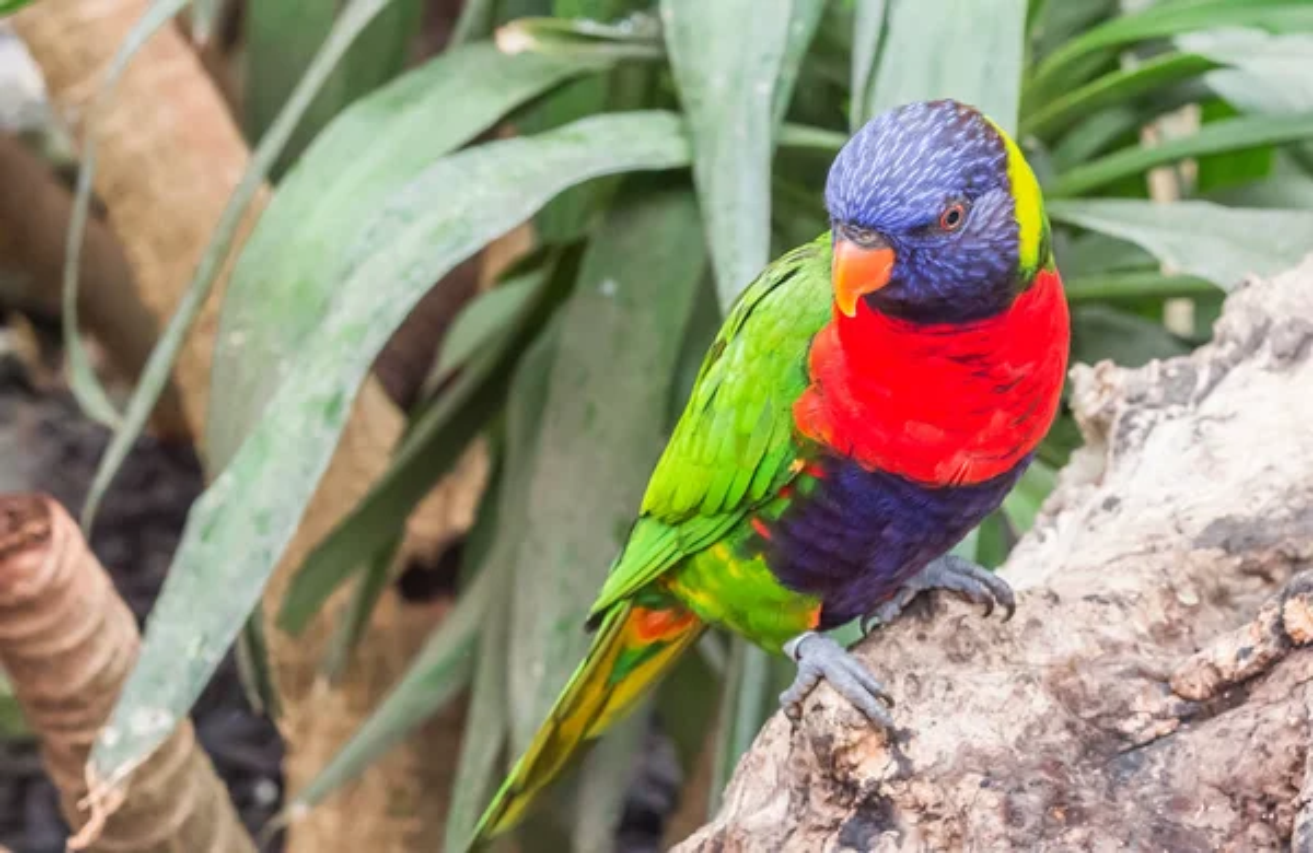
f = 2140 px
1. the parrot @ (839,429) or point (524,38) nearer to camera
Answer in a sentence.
The parrot @ (839,429) is closer to the camera.
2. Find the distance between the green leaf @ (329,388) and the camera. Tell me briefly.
Maybe 65.2cm.
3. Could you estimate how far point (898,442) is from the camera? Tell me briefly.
Around 61.3cm.
